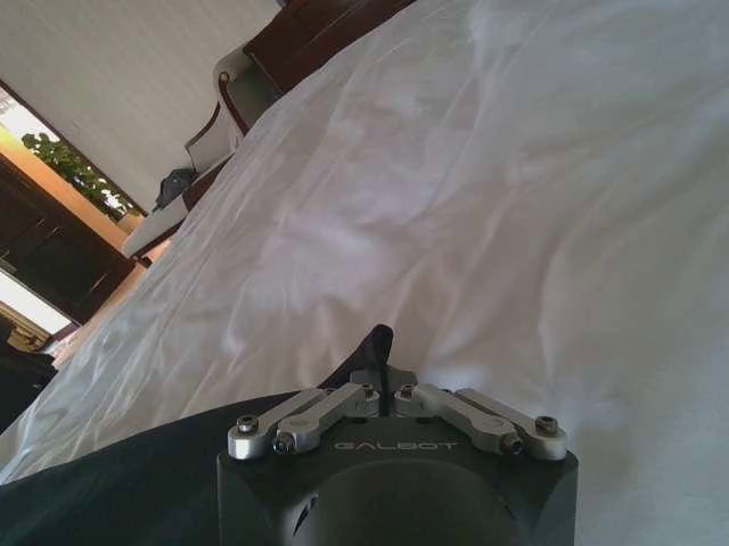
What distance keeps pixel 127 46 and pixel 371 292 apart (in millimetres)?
3966

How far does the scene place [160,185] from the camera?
4.160 meters

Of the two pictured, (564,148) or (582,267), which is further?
(564,148)

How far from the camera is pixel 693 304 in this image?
166 millimetres

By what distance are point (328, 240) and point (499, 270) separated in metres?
0.203

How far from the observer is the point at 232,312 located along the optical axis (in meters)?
0.443

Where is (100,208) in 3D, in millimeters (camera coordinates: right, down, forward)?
(-2869, -762, 4912)

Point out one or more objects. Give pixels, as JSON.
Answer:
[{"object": "T-shirt", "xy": [115, 479]}]

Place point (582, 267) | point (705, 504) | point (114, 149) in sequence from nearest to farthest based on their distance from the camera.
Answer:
point (705, 504) → point (582, 267) → point (114, 149)

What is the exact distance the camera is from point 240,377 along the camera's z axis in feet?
1.164

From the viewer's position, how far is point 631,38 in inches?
12.60

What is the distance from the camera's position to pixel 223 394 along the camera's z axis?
1.152 ft

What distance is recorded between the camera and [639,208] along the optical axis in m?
0.215

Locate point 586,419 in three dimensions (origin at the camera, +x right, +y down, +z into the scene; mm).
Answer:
(84, 53, 164)

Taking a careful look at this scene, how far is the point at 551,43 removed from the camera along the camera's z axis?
39.2 cm

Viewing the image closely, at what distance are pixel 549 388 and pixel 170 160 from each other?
4.323m

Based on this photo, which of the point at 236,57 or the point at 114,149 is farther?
the point at 114,149

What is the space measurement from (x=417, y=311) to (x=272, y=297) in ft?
0.597
